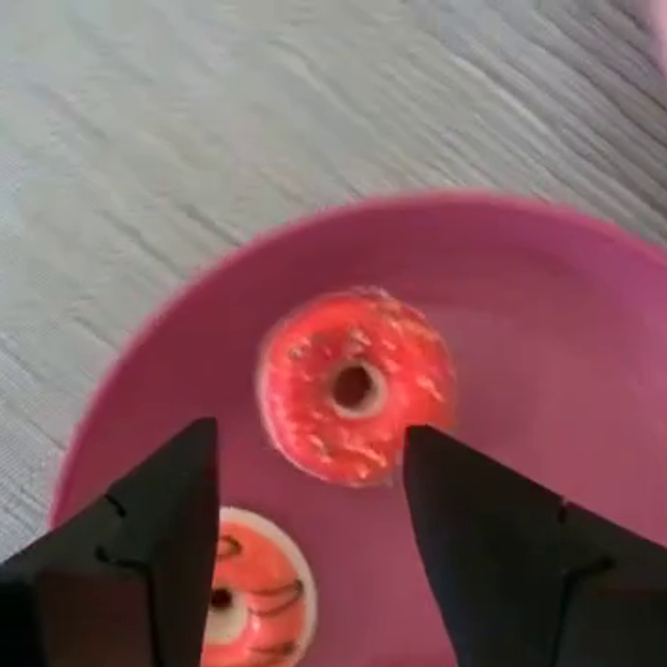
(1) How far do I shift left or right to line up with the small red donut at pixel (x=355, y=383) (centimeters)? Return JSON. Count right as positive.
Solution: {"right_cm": 1.4}
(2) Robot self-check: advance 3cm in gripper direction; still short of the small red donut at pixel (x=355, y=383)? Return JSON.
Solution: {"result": true}
